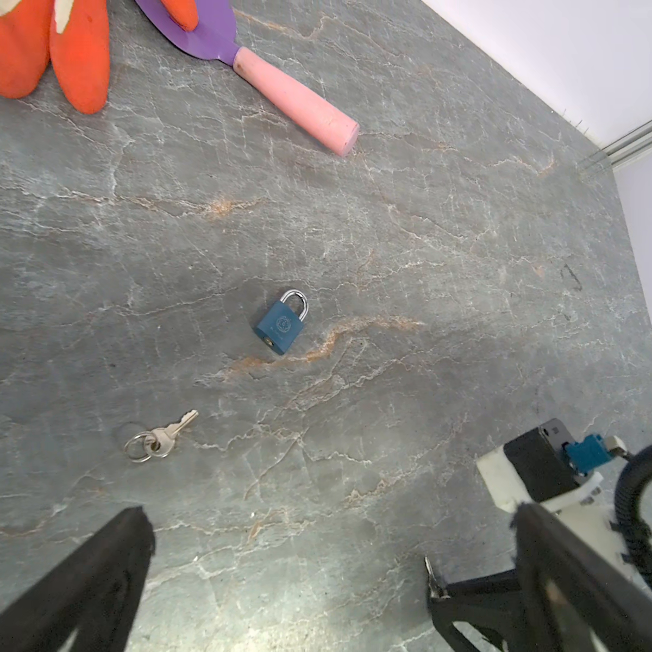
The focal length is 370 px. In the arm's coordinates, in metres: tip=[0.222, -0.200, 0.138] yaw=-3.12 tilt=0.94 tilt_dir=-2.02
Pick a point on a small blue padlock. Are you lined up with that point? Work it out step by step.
Small blue padlock: at (280, 327)
Where the gripper would land if it went straight down: (195, 495)
Gap right in the image ≈ 0.039 m
Gap up in the image ≈ 0.091 m
Image right, in the arm's axes = (cos(yaw), sin(yaw)) = (cos(-3.12), sin(-3.12)) = (-1.000, -0.022)
Image up, in the arm's axes = (-sin(yaw), cos(yaw)) = (0.022, -1.000)
Move = gap right · image right + gap up · image up = 0.039 · (-1.000, -0.022) + 0.091 · (0.022, -1.000) = (-0.037, -0.092) m
New position = tip + move = (0.222, -0.200) + (-0.037, -0.092) = (0.185, -0.292) m
Distance to move = √((-0.037)² + (-0.092)²) = 0.099 m
Lined up (within 0.02 m)? 0.099 ≥ 0.02, so no
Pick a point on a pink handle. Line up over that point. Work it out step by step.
Pink handle: at (326, 123)
Where the gripper would land if it went straight down: (195, 495)
Gap right in the image ≈ 0.060 m
Gap up in the image ≈ 0.235 m
Image right, in the arm's axes = (cos(yaw), sin(yaw)) = (cos(-3.12), sin(-3.12)) = (-1.000, -0.022)
Image up, in the arm's axes = (-sin(yaw), cos(yaw)) = (0.022, -1.000)
Move = gap right · image right + gap up · image up = 0.060 · (-1.000, -0.022) + 0.235 · (0.022, -1.000) = (-0.055, -0.236) m
New position = tip + move = (0.222, -0.200) + (-0.055, -0.236) = (0.167, -0.436) m
Distance to move = √((-0.055)² + (-0.236)²) = 0.242 m
Lined up already (within 0.02 m)? 0.242 ≥ 0.02, so no
